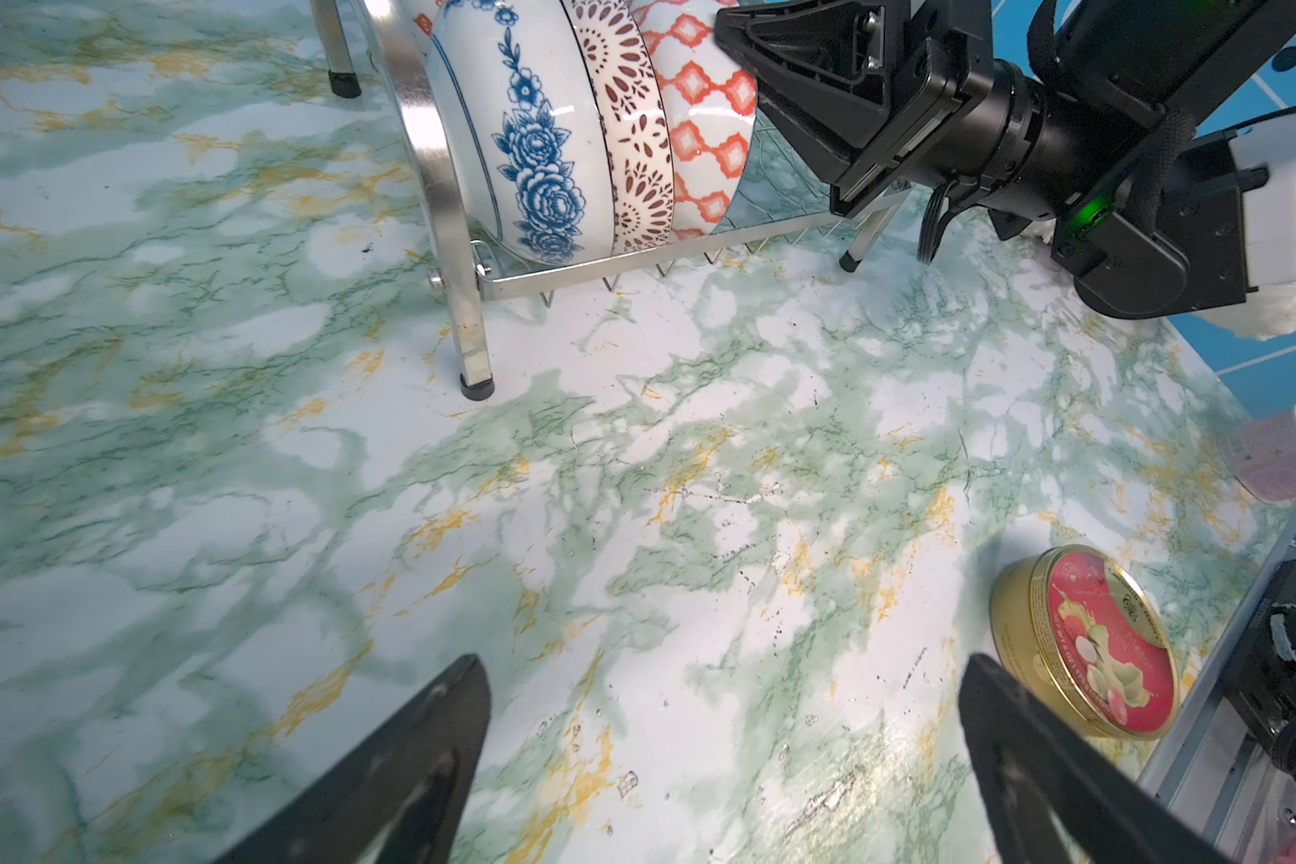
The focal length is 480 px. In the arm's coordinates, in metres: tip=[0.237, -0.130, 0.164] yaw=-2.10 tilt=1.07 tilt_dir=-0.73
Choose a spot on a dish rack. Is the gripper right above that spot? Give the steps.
Dish rack: pixel (781, 198)
Where the gripper would land: (600, 711)
Offset right in the picture ≈ 0.117 m
Offset up in the picture ≈ 0.377 m
Picture right, in the arm's axes = (cos(yaw), sin(yaw)) = (cos(-2.10), sin(-2.10)) = (-0.505, -0.863)
Picture up, in the arm's axes = (-sin(yaw), cos(yaw)) = (0.863, -0.505)
Move = offset right * picture right + offset up * picture up = 0.117 * (-0.505, -0.863) + 0.377 * (0.863, -0.505) = (0.266, -0.291) m
New position = tip + move = (0.237, -0.130) + (0.266, -0.291) = (0.503, -0.421) m
Length of the move = sqrt(0.266^2 + (-0.291)^2) = 0.394 m
Lined up (within 0.02 m)? 0.394 >= 0.02, so no
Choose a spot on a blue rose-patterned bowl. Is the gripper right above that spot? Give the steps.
Blue rose-patterned bowl: pixel (507, 65)
Where the gripper would land: (600, 711)
Offset right in the picture ≈ -0.077 m
Offset up in the picture ≈ 0.179 m
Picture right, in the arm's axes = (cos(yaw), sin(yaw)) = (cos(-2.10), sin(-2.10)) = (-0.505, -0.863)
Picture up, in the arm's axes = (-sin(yaw), cos(yaw)) = (0.863, -0.505)
Move = offset right * picture right + offset up * picture up = -0.077 * (-0.505, -0.863) + 0.179 * (0.863, -0.505) = (0.193, -0.024) m
New position = tip + move = (0.237, -0.130) + (0.193, -0.024) = (0.430, -0.154) m
Length of the move = sqrt(0.193^2 + (-0.024)^2) = 0.194 m
Lined up (within 0.02 m)? 0.194 >= 0.02, so no
